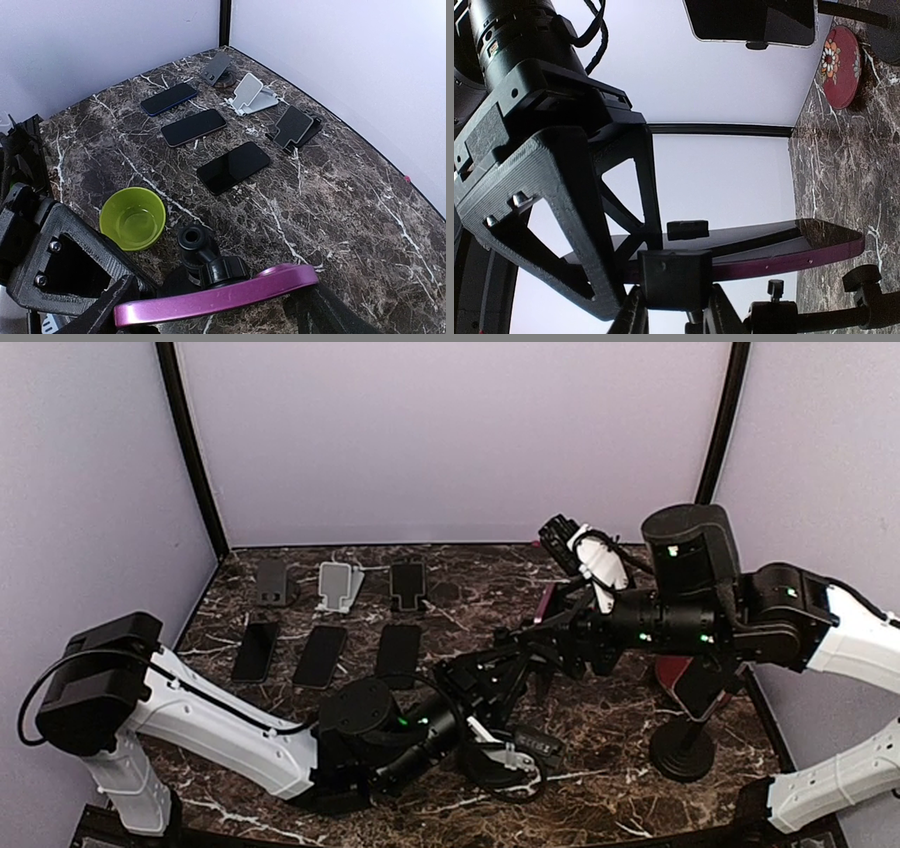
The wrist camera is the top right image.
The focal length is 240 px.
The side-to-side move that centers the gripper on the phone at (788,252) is 47 mm to the right.
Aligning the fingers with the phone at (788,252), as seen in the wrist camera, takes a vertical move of 19 mm up.
